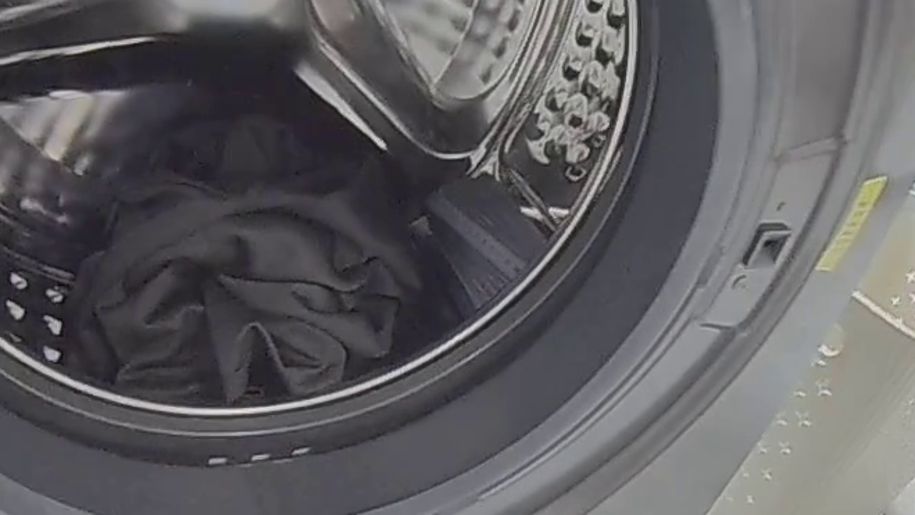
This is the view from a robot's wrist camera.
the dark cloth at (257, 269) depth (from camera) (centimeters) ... 35.0
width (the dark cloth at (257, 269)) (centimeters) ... 17.6
